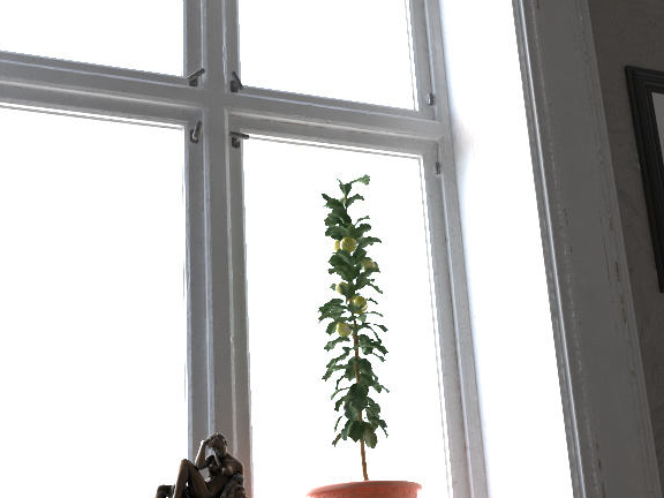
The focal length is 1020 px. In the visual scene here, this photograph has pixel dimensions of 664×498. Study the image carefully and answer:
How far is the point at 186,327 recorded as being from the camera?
241 centimetres

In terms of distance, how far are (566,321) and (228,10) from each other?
1223 millimetres

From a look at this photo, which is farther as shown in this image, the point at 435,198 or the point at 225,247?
the point at 435,198

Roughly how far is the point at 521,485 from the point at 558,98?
940 mm

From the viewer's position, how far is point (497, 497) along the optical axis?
2.46 metres

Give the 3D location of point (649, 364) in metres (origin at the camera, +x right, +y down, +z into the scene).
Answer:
(0.74, 0.27, 2.37)

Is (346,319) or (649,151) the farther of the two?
(649,151)

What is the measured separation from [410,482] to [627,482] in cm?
47

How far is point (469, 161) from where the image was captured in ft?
8.98

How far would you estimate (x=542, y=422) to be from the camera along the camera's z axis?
90.7 inches

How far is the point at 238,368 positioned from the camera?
2.42 m

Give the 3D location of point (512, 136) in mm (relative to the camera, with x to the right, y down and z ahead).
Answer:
(448, -277, 2540)

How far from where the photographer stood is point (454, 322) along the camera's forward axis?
267cm

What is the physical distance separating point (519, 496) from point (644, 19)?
132 cm

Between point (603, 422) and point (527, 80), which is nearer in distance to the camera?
point (603, 422)

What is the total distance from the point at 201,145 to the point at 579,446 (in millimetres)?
1174

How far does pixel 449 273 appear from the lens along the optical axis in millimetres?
2721

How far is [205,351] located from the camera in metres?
2.40

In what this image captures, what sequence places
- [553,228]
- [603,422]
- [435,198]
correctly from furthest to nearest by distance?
[435,198]
[553,228]
[603,422]

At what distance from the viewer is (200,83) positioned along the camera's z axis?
265 centimetres

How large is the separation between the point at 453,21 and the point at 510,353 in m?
0.99

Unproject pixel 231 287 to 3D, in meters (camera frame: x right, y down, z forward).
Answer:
(-0.24, 0.09, 2.46)

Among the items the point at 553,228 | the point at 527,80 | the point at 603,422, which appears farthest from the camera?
the point at 527,80
